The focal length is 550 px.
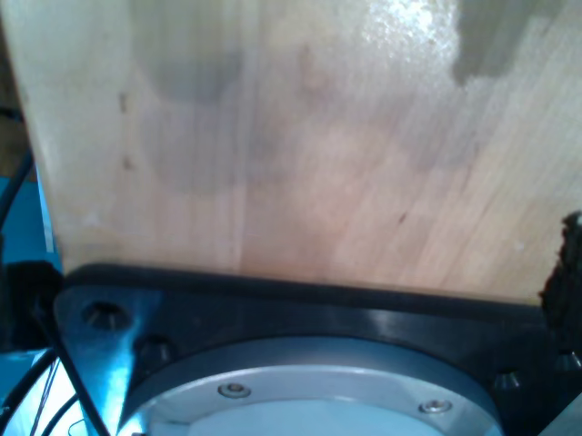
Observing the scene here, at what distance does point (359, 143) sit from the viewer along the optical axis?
107 millimetres

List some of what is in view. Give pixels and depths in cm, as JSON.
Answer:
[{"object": "black base plate", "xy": [364, 313], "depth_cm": 13.6}]

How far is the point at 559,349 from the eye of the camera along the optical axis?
0.14 m

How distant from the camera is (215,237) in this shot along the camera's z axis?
0.412 feet

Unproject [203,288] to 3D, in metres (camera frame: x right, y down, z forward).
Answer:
(-0.020, 0.016, 0.132)

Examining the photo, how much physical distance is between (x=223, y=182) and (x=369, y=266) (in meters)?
0.04

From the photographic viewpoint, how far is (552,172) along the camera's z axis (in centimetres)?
11.1

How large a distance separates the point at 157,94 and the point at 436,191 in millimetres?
58

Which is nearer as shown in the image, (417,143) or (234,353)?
(417,143)

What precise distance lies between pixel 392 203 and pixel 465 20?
0.131 feet

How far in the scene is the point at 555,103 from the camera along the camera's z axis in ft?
0.33

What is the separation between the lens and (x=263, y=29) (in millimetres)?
91

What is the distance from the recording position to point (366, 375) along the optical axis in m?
0.14

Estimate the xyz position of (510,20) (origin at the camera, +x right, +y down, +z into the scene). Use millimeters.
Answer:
(36, -32, 89)

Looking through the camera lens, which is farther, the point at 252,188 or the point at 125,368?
the point at 125,368

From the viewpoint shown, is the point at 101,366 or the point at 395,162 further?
the point at 101,366

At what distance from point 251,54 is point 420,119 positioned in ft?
0.11

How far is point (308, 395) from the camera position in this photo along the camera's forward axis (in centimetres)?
14.3
